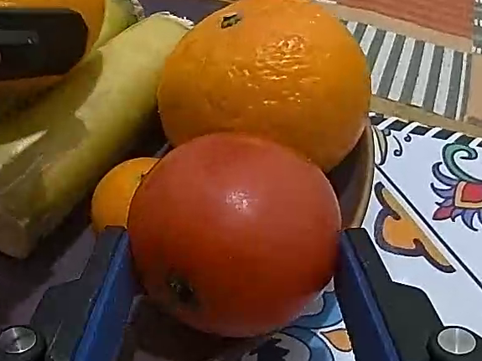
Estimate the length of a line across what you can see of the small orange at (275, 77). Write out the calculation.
True size ≈ 6.1 cm
Opposite edges: (169, 59), (370, 93)
Apparent size = √((370 - 169)² + (93 - 59)²) = 204 px
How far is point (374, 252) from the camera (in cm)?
10.4
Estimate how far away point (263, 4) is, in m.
0.15
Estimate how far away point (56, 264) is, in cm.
15.4
